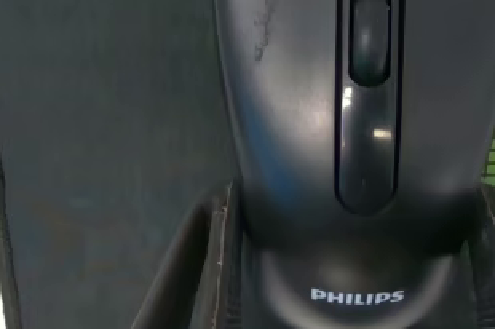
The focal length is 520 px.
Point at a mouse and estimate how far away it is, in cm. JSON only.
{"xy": [368, 18], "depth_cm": 8.8}
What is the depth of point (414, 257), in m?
0.111
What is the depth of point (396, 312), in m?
0.116
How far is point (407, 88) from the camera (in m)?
0.093
